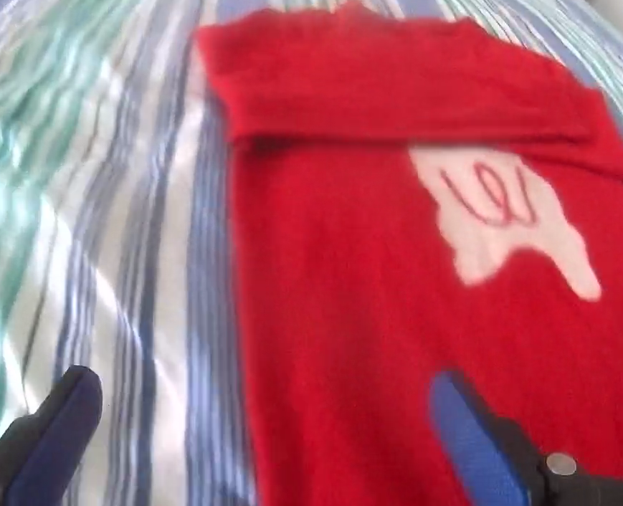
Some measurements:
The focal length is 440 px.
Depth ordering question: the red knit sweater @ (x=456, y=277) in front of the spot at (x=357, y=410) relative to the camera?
no
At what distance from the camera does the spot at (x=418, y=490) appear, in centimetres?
15.4 centimetres
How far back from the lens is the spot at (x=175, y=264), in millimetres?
199 millimetres
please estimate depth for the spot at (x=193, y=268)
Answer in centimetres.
19.9 centimetres
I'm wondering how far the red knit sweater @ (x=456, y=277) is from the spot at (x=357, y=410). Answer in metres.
0.089 metres
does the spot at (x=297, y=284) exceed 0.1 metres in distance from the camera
yes
